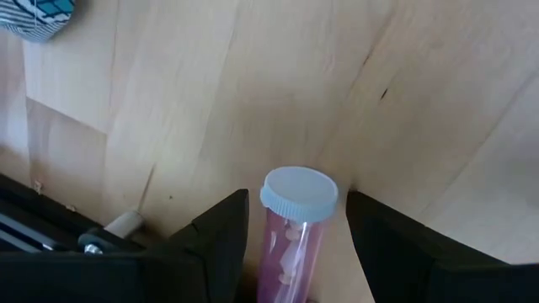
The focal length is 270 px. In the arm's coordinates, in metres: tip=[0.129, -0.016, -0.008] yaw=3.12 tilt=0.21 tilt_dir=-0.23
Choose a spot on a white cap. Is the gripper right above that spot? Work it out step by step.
White cap: at (299, 190)
Going straight down, the gripper lands at: (297, 201)
Error right in the picture ≈ 0.001 m
Error up in the picture ≈ 0.007 m
Picture right, in the arm's axes = (cos(yaw), sin(yaw)) = (cos(3.12), sin(3.12)) = (-1.000, 0.022)
Picture up, in the arm's axes = (-sin(yaw), cos(yaw)) = (-0.022, -1.000)
Move = error right * picture right + error up * picture up = 0.001 * (-1.000, 0.022) + 0.007 * (-0.022, -1.000) = (-0.001, -0.007) m
Goal = tip + move = (0.129, -0.016) + (-0.001, -0.007) = (0.128, -0.023) m
Distance to move = sqrt((-0.001)^2 + (-0.007)^2) = 0.007 m
Lined up (within 0.02 m)? 0.007 < 0.02, so yes
